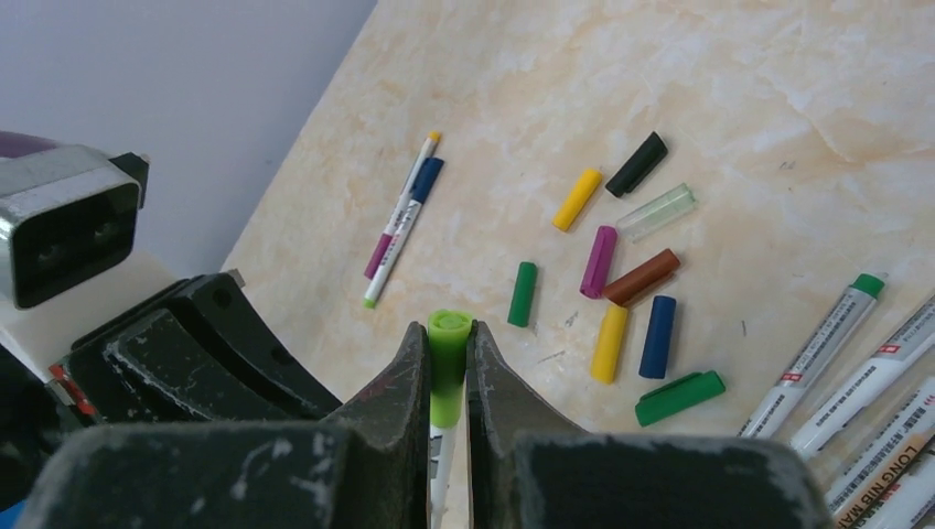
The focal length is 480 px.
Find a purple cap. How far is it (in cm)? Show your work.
Location: (605, 239)
Edges: (589, 298), (610, 226)
Size in pixels = √((610 - 589)² + (298 - 226)²) = 75 px
Physical size ≈ 4.3 cm
Distance from the camera = focal length × physical size / size in pixels = 480 × 4.3 / 75 = 27.5 cm
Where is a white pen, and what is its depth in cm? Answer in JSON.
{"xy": [910, 342], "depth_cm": 17.6}
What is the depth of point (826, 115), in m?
0.225
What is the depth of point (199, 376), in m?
0.165
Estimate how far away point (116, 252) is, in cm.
17.2
